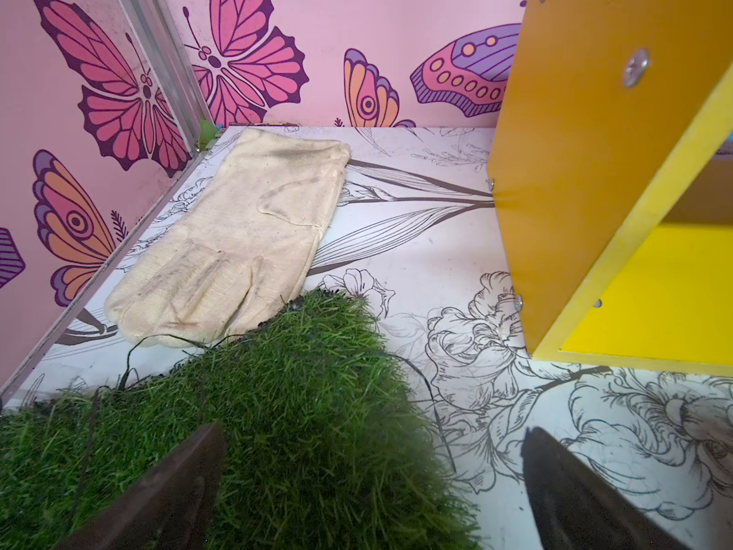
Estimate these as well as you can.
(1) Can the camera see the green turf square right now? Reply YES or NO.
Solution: YES
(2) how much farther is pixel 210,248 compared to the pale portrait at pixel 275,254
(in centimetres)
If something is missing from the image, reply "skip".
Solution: skip
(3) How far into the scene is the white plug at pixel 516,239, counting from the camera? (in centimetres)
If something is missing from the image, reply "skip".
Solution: skip
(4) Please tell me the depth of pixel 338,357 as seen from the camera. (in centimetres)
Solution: 15.6 centimetres
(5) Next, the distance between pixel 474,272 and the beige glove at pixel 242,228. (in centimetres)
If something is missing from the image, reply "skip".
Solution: 19.4 centimetres
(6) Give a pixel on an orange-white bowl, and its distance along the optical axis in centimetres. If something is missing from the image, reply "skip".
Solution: skip
